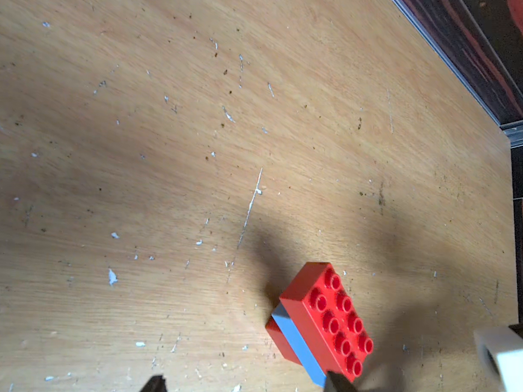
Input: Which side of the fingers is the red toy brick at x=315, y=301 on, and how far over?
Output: 0.041 m right.
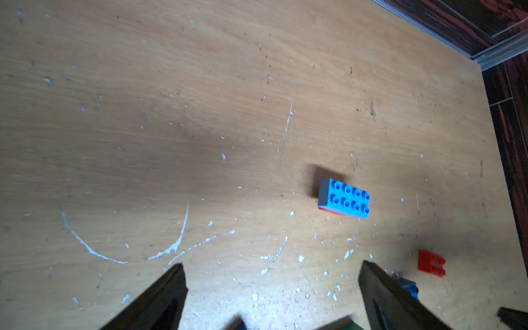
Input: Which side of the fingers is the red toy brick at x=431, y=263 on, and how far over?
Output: 0.260 m right.
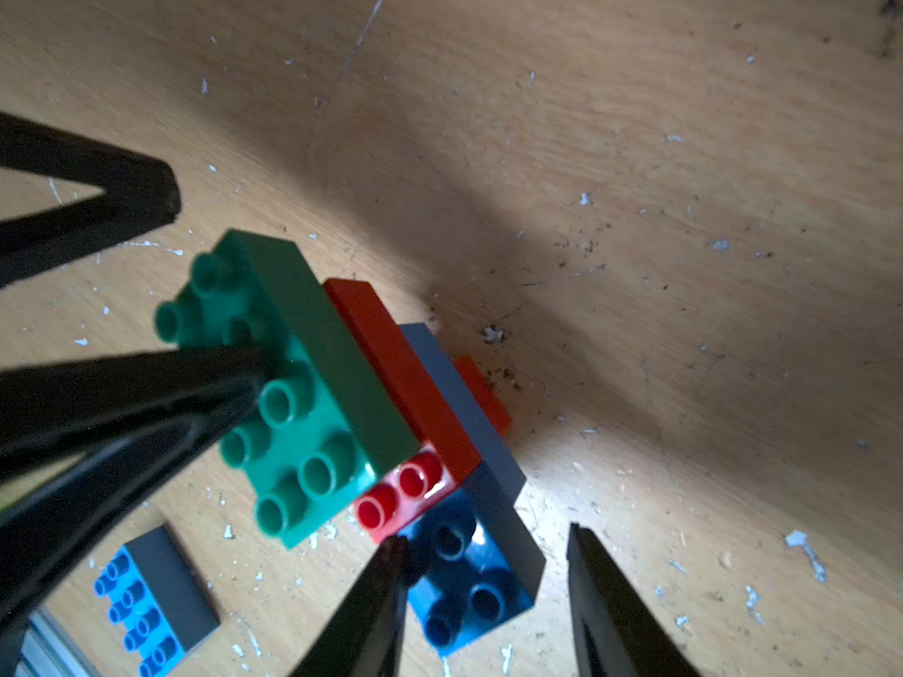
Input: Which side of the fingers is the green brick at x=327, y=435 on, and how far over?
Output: 0.034 m left.
